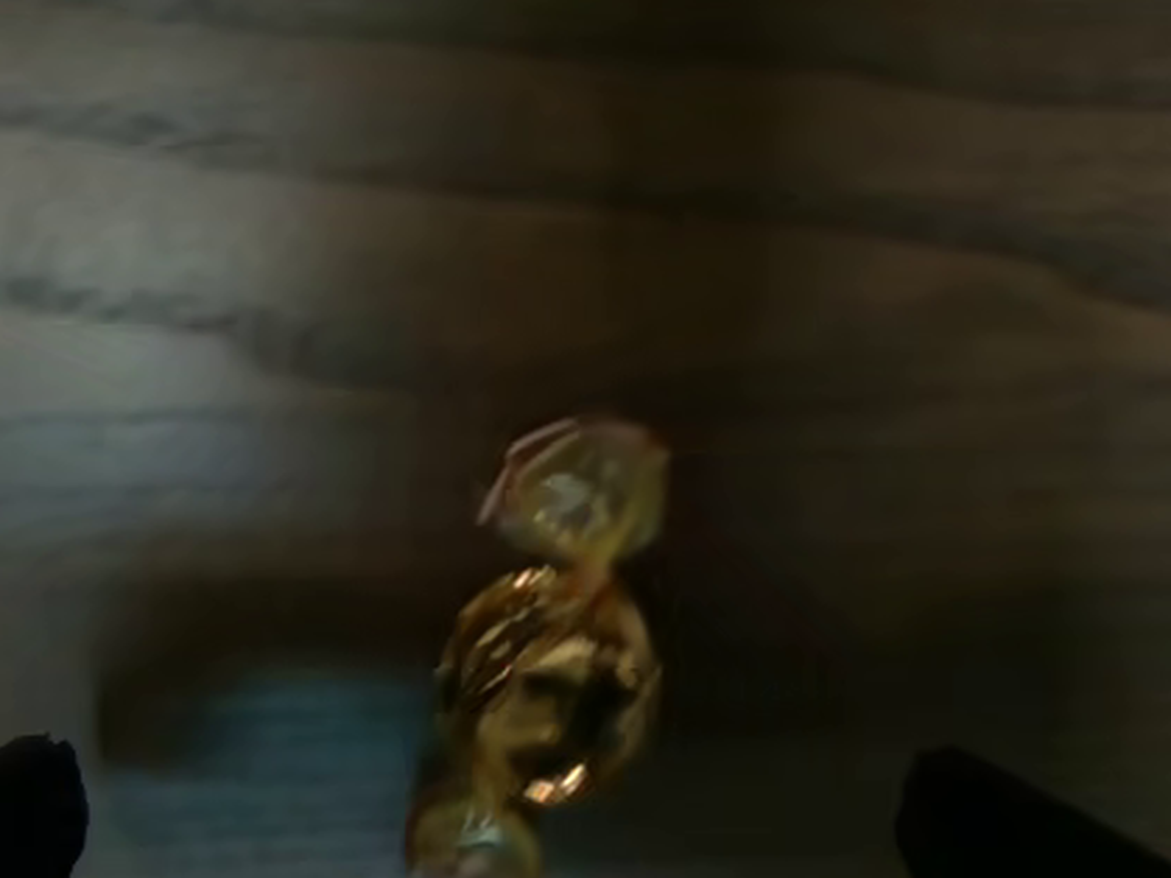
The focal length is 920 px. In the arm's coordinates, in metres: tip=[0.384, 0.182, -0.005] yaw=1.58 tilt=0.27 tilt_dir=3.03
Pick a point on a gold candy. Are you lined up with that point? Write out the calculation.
Gold candy: at (549, 652)
Going straight down, the gripper lands at: (503, 739)
Offset right in the image ≈ 0.004 m
Offset up in the image ≈ 0.011 m
Image right, in the arm's axes = (cos(yaw), sin(yaw)) = (cos(1.58), sin(1.58)) = (-0.009, 1.000)
Image up, in the arm's axes = (-sin(yaw), cos(yaw)) = (-1.000, -0.009)
Move = offset right × image right + offset up × image up = 0.004 × (-0.009, 1.000) + 0.011 × (-1.000, -0.009) = (-0.011, 0.004) m
New position = tip + move = (0.384, 0.182) + (-0.011, 0.004) = (0.373, 0.186) m
Distance to move = √((-0.011)² + 0.004²) = 0.012 m
Lined up (within 0.02 m)? 0.012 < 0.02, so yes
